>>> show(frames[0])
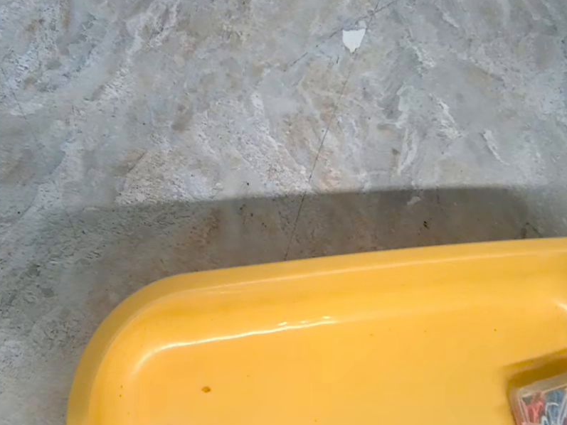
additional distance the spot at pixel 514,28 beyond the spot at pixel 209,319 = 15.8 cm
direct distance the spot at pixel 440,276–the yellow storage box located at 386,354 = 5.6 cm
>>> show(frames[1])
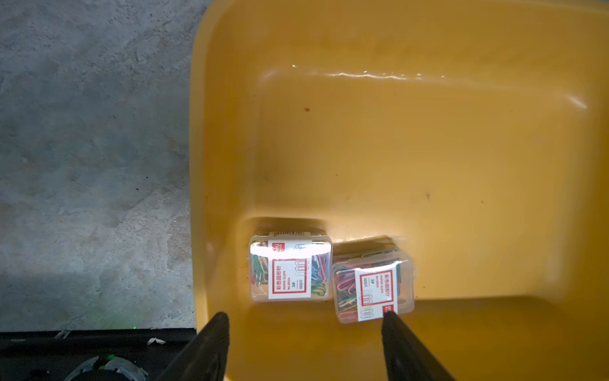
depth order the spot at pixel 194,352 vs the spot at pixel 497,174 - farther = the spot at pixel 497,174
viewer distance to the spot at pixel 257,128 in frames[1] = 19.3 cm
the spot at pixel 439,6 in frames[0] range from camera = 38.2 cm
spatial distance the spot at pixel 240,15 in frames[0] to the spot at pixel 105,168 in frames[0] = 13.3 cm
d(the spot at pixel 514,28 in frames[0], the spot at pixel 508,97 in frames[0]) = 5.9 cm
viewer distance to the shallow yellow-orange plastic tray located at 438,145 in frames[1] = 20.3 cm
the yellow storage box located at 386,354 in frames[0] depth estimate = 29.2 cm
